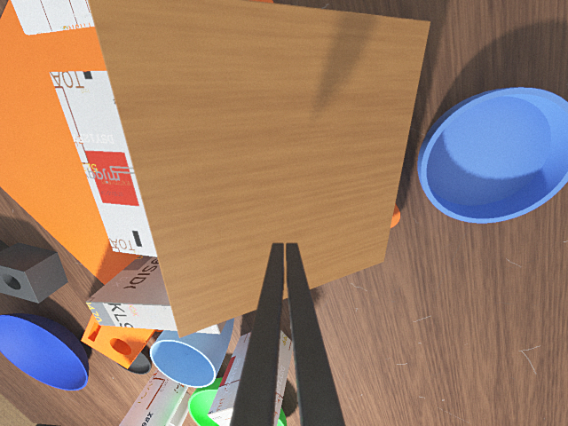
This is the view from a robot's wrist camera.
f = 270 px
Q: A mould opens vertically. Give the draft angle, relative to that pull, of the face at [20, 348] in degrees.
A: 48
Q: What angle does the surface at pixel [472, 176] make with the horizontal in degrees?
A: 0
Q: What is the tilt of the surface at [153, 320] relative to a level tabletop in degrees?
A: 0
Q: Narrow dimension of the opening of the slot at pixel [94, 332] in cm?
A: 1.0
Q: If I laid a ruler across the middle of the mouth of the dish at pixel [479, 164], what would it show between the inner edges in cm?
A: 8.6
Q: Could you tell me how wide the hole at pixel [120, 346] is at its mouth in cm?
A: 3.2
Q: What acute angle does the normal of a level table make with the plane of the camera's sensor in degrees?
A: 61
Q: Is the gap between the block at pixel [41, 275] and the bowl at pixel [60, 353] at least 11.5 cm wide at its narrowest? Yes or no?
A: no
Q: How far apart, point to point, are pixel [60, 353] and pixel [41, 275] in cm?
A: 23.7
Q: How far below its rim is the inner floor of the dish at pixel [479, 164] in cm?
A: 2.0
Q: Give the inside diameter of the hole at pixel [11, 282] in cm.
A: 2.6
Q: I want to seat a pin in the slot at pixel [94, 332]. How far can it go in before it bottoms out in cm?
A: 1.0
